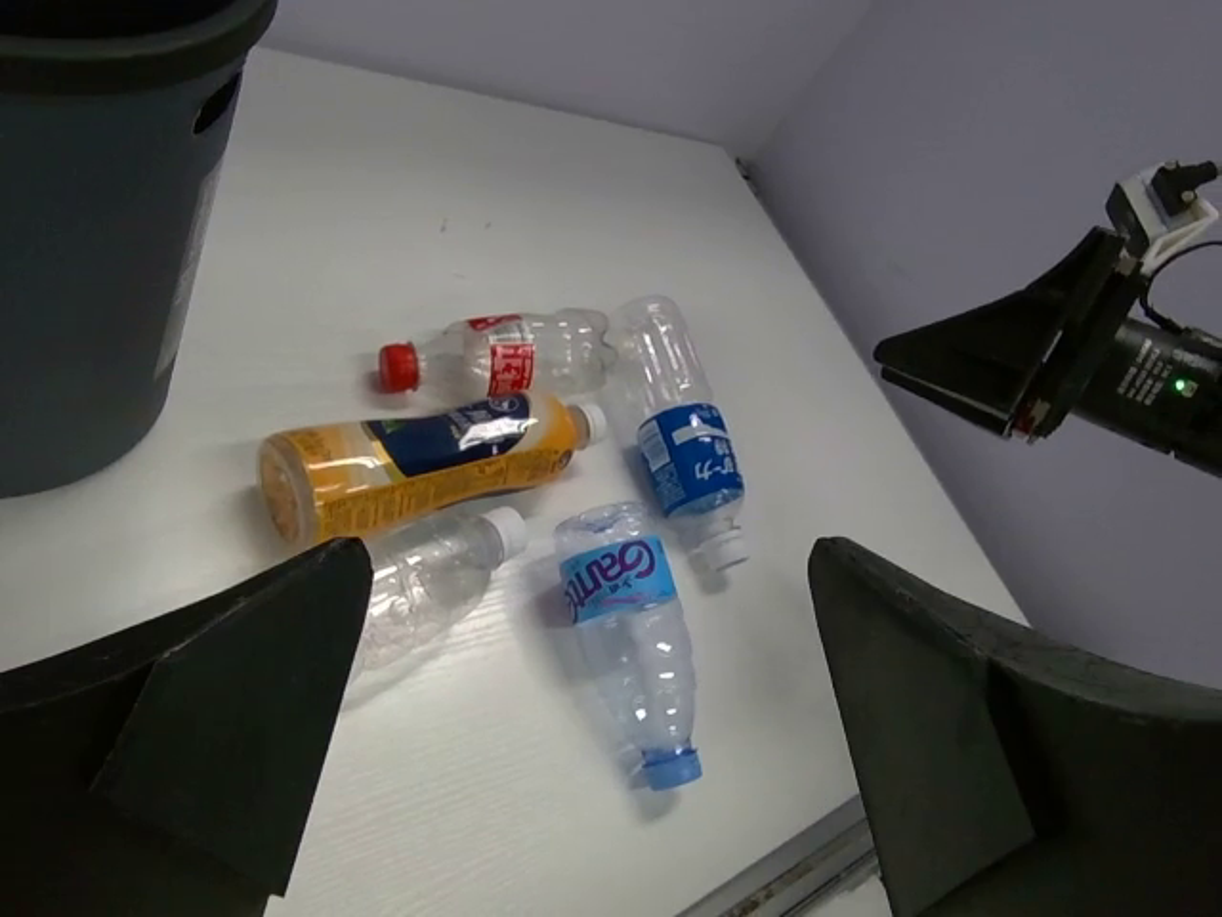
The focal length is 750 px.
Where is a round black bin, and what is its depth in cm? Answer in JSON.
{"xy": [117, 90], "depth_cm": 20.3}
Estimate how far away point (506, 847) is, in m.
0.371
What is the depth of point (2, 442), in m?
0.305
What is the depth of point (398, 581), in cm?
37.0
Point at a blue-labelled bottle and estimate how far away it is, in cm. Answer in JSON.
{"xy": [617, 581], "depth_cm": 41.9}
